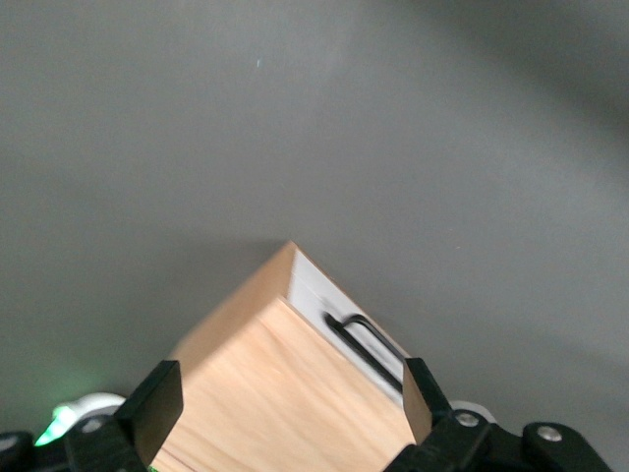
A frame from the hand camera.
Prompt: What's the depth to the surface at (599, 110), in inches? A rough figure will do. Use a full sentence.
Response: Looking through the camera, the surface at (599, 110) is about 21 in away.

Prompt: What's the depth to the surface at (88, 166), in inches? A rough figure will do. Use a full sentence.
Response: Looking through the camera, the surface at (88, 166) is about 22 in away.

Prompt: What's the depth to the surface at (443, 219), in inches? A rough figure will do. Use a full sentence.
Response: Looking through the camera, the surface at (443, 219) is about 23 in away.

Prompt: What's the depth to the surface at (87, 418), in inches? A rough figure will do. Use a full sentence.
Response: Looking through the camera, the surface at (87, 418) is about 4 in away.

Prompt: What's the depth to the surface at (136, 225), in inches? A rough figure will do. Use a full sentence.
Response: Looking through the camera, the surface at (136, 225) is about 23 in away.

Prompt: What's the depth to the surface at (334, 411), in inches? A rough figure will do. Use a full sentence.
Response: Looking through the camera, the surface at (334, 411) is about 16 in away.

